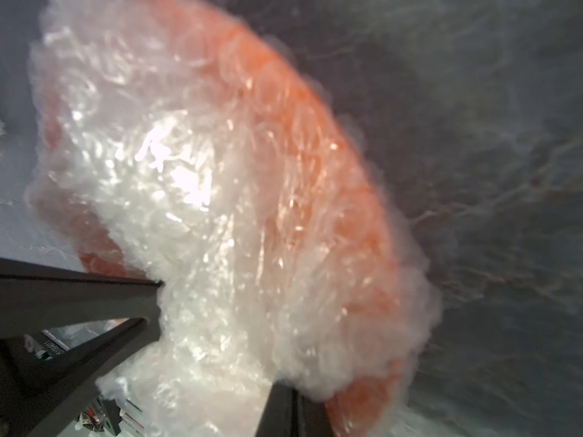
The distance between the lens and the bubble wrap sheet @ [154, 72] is 0.06 metres.
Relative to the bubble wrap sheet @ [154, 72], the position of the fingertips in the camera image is lower.
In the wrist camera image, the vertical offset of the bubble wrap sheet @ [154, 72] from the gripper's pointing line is 0.09 metres up.
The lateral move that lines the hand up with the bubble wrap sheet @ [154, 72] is 0.03 metres left.
